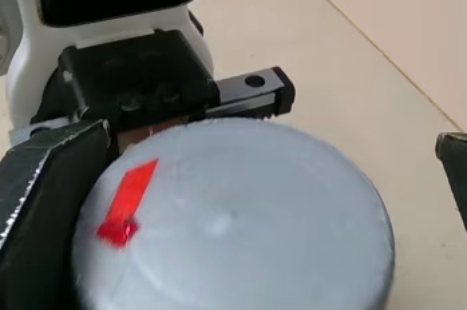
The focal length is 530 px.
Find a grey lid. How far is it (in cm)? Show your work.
Pixel: (258, 258)
Edges: (79, 218), (390, 270)
Size in the image = √((390 − 79)² + (270 − 218)²) = 315 px
True size ≈ 4.5 cm
Depth = focal length × true size ÷ size in the image = 530 × 4.5 ÷ 315 = 7.6 cm
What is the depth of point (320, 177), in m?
0.086
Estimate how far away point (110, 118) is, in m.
0.128
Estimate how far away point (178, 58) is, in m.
0.148
